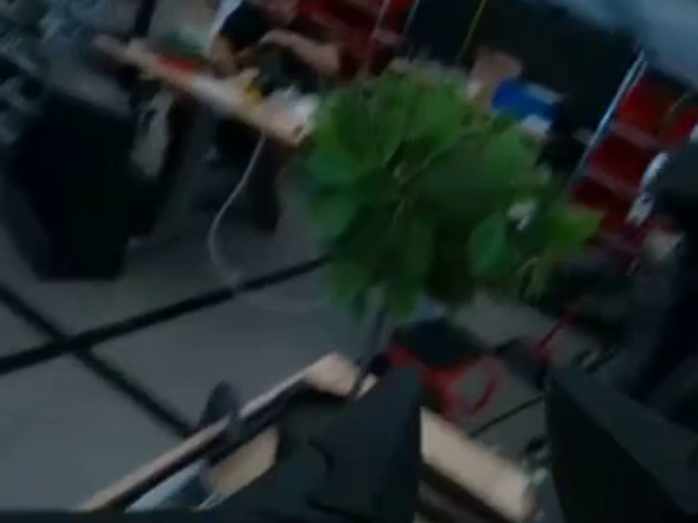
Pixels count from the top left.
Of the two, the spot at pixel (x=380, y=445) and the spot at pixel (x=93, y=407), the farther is the spot at pixel (x=93, y=407).
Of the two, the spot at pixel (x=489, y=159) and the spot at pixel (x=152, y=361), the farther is the spot at pixel (x=152, y=361).
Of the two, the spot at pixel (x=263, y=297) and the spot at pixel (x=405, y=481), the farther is the spot at pixel (x=263, y=297).
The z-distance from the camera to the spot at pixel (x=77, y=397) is 1.9 m.
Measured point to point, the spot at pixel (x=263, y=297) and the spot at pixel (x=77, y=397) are 1.1 m apart.
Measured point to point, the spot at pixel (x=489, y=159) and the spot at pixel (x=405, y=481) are 0.4 m apart.
